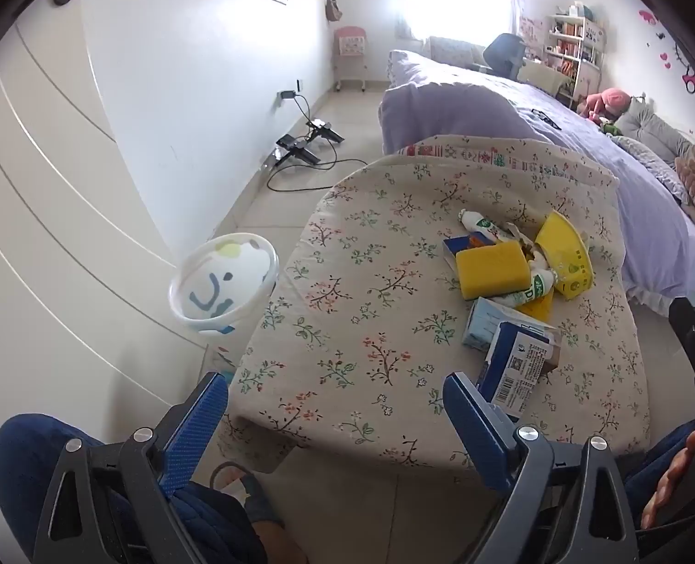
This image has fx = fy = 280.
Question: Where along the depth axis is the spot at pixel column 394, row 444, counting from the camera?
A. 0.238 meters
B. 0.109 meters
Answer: A. 0.238 meters

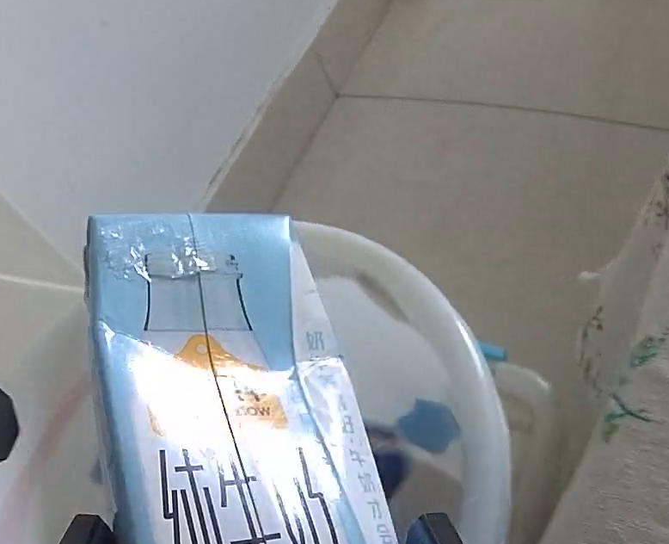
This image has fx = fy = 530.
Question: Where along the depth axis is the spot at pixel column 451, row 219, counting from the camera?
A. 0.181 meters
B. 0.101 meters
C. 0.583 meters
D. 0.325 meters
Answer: C. 0.583 meters

